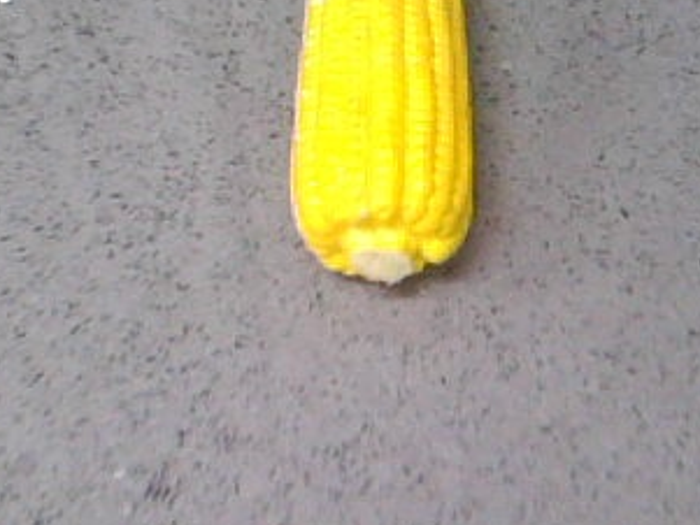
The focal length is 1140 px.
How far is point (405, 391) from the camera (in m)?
0.314
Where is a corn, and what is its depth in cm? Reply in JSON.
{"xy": [380, 149], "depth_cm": 30.5}
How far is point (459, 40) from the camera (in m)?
0.342
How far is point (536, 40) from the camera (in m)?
0.382
